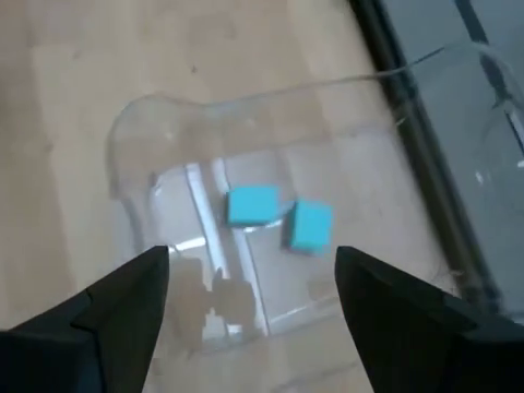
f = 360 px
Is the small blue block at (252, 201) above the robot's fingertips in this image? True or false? True
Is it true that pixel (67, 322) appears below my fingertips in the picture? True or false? True
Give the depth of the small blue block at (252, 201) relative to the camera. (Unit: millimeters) 269
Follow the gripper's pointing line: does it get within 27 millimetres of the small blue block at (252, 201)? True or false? False
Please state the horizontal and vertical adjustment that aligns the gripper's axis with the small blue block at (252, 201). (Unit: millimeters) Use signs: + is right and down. [13, 40]
